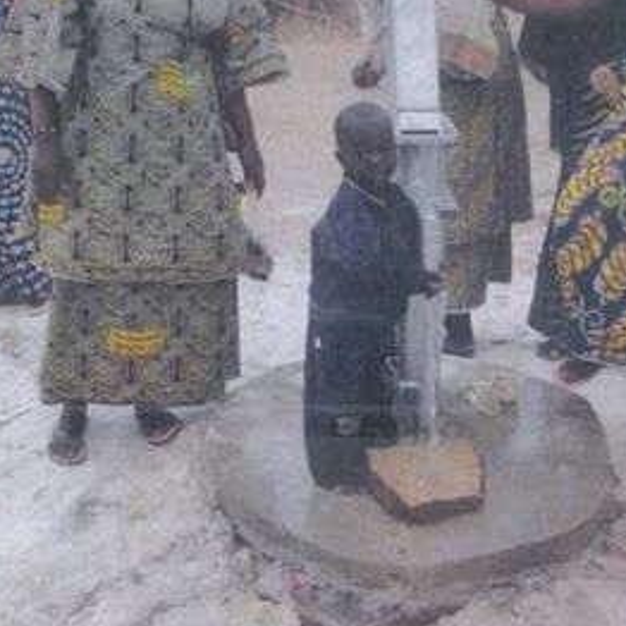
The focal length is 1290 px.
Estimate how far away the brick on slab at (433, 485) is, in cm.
311.7
